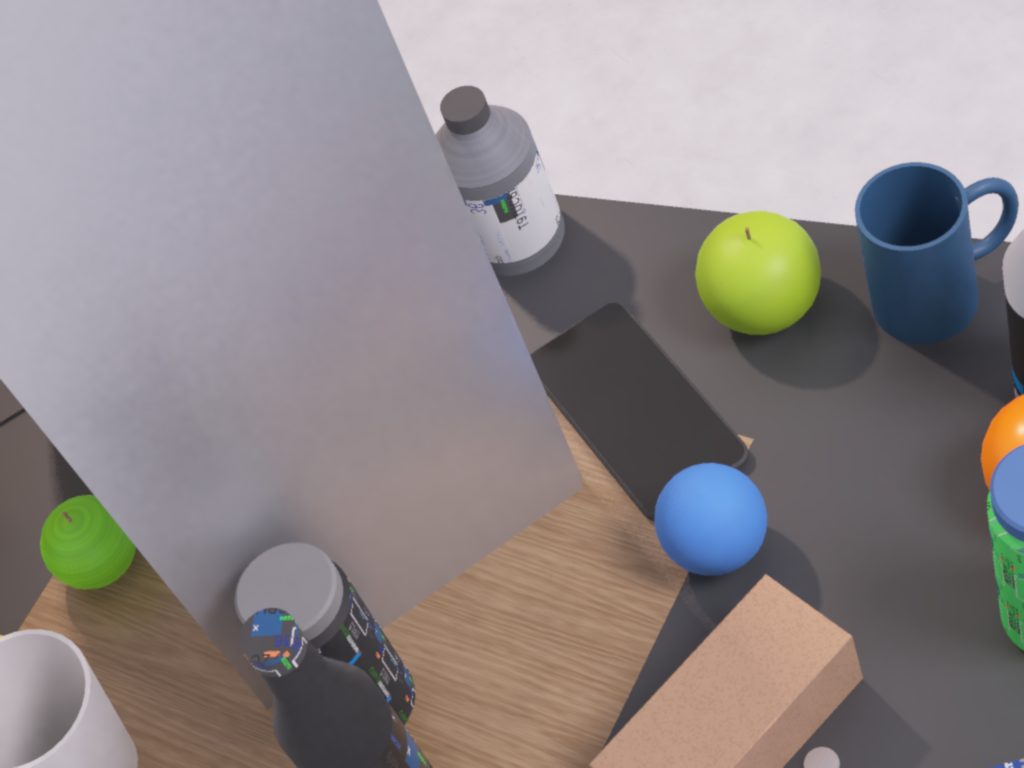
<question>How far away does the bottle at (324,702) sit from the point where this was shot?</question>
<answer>1.08 m</answer>
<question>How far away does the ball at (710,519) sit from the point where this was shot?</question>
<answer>1.22 m</answer>
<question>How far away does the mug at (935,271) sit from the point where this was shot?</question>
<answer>1.26 m</answer>
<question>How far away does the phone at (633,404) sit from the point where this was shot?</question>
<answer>1.34 m</answer>
